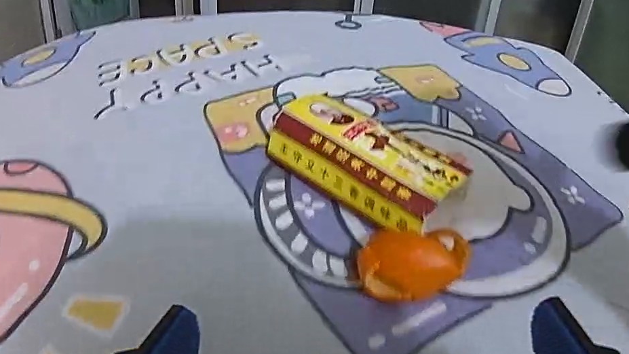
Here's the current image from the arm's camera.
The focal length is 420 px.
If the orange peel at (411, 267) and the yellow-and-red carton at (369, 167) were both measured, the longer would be the yellow-and-red carton.
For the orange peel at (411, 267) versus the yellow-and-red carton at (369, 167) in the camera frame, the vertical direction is down.
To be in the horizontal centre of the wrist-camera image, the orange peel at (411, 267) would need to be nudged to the left.
